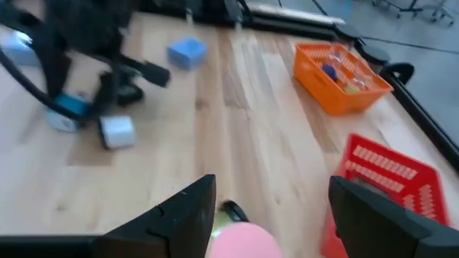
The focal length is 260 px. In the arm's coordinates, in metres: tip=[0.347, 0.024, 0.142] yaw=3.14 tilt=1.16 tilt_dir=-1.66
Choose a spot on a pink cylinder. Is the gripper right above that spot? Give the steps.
Pink cylinder: pixel (245, 251)
Going straight down, the gripper lands at: (246, 243)
Gap right in the image ≈ -0.001 m
Gap up in the image ≈ -0.005 m
Image right, in the arm's axes = (cos(yaw), sin(yaw)) = (cos(3.14), sin(3.14)) = (-1.000, 0.002)
Image up, in the arm's axes = (-sin(yaw), cos(yaw)) = (-0.002, -1.000)
Move = gap right × image right + gap up × image up = -0.001 × (-1.000, 0.002) + (-0.005) × (-0.002, -1.000) = (0.001, 0.005) m
Goal = tip + move = (0.347, 0.024) + (0.001, 0.005) = (0.348, 0.029) m
Distance to move = √(0.001² + 0.005²) = 0.005 m
Lined up (within 0.02 m)? 0.005 < 0.02, so yes
